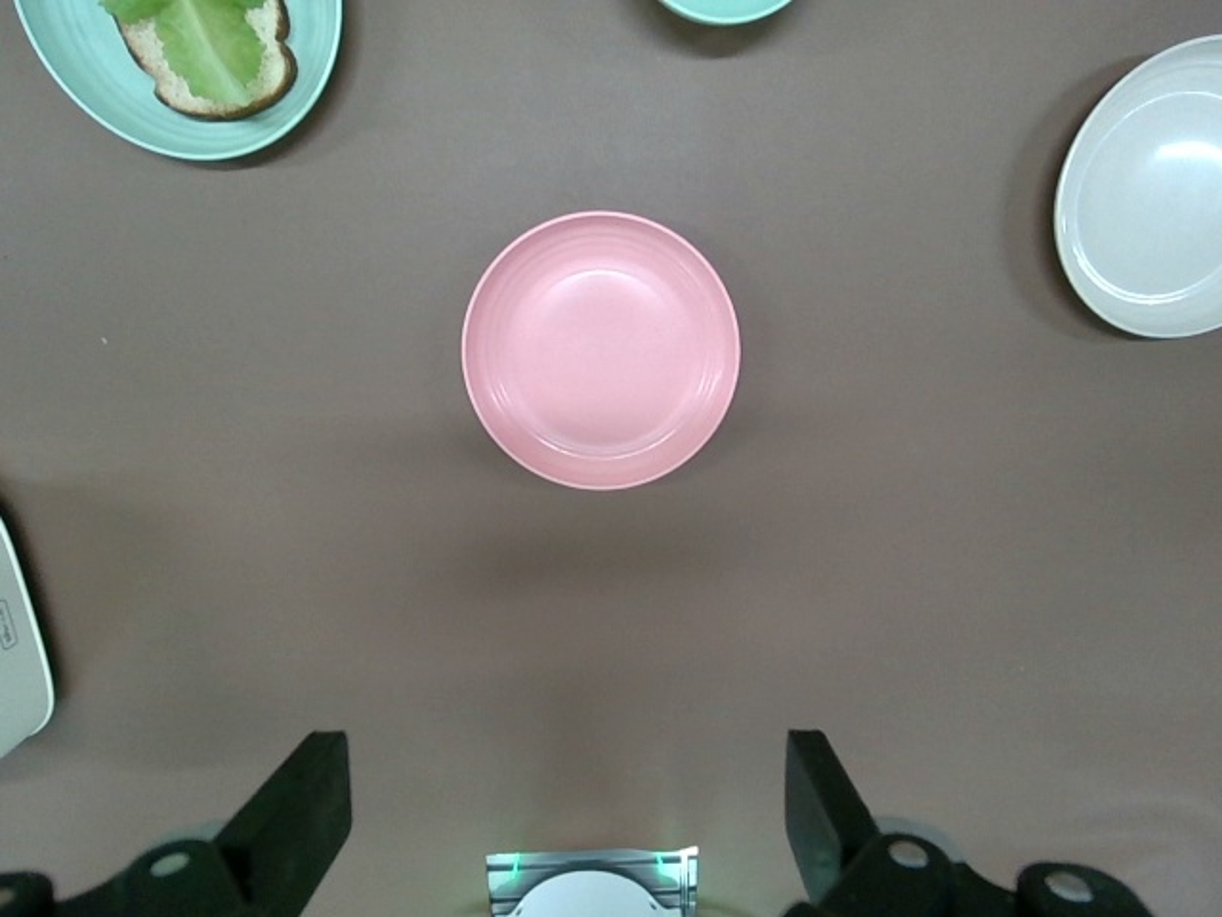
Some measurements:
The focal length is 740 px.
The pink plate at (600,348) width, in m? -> 0.20 metres.
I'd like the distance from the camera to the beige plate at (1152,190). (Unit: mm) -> 516 millimetres.
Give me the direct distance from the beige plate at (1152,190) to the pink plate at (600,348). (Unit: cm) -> 40 centimetres.
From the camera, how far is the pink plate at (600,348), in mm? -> 545 millimetres.
